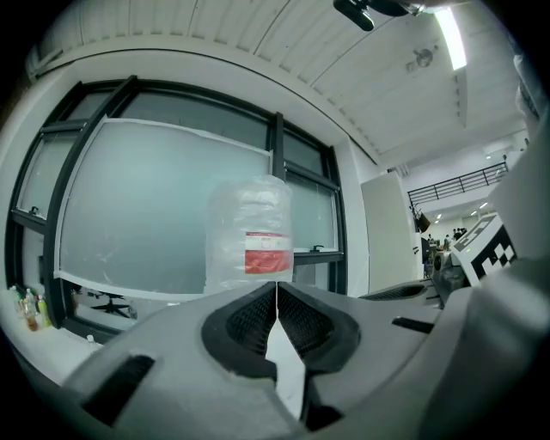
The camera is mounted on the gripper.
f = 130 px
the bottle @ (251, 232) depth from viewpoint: 29.4 cm
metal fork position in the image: not in frame
